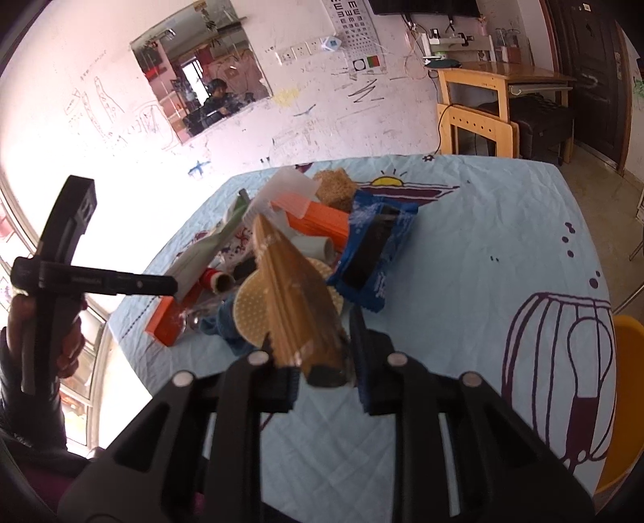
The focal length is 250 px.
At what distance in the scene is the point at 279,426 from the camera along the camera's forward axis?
0.413 feet

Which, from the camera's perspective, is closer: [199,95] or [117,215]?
[199,95]

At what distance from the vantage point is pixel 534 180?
198mm

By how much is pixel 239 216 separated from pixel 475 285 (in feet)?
0.759

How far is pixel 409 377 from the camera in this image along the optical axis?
0.069 meters

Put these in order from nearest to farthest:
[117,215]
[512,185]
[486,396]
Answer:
1. [486,396]
2. [512,185]
3. [117,215]

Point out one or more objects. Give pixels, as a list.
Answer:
- golden biscuit wrapper (298,298)

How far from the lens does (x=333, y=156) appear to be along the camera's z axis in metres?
1.457

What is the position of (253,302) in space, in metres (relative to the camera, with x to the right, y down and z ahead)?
(-0.045, 0.030, 0.148)

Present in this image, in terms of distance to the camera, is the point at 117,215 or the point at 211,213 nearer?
the point at 211,213

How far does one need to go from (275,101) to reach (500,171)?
128.5 centimetres

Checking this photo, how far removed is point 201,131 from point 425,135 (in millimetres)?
1450

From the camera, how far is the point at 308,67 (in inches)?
42.41

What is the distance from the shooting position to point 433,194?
0.238 m

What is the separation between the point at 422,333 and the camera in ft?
0.475

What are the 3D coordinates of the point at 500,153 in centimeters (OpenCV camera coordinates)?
(97.7, -56.3, 105.6)

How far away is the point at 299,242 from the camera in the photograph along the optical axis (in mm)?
194

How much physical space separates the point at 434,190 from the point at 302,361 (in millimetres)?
230
